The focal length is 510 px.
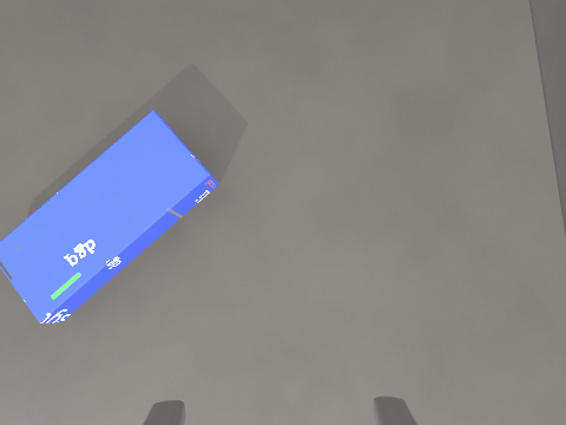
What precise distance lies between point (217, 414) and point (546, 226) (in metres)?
0.178

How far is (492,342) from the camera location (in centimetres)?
23.2

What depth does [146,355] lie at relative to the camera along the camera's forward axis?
0.813 feet

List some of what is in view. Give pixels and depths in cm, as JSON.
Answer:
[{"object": "box", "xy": [103, 218], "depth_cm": 24.2}]

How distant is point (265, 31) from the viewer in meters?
0.274

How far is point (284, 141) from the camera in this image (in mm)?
261

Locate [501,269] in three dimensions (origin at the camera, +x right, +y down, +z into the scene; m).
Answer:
(0.102, 0.027, 0.237)

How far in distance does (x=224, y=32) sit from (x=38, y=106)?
0.364 feet

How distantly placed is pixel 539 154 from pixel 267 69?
14.3 cm

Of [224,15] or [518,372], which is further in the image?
[224,15]

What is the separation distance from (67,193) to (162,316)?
2.99 inches

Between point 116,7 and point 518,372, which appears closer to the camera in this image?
point 518,372

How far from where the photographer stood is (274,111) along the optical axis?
264mm

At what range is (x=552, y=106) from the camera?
0.903m

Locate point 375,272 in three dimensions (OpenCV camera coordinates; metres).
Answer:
(0.044, 0.029, 0.243)

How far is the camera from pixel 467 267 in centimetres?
23.9

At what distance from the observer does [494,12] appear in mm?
261
